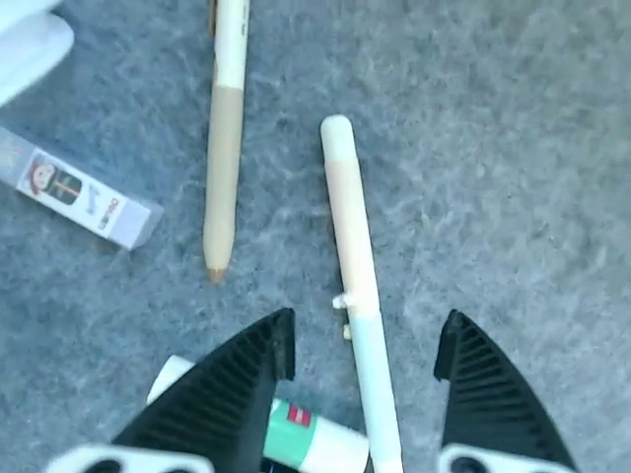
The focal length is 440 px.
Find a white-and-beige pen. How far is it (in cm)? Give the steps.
Position in the image: (354, 277)
Edge pixels: (333, 298), (377, 292)
Size in pixels = √((377 - 333)² + (298 - 292)²) = 44 px
True size ≈ 1.6 cm
Distance from the camera = focal length · true size / size in pixels = 440 · 1.6 / 44 = 16.0 cm
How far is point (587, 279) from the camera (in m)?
0.172
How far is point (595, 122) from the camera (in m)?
0.168
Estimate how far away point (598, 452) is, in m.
0.178
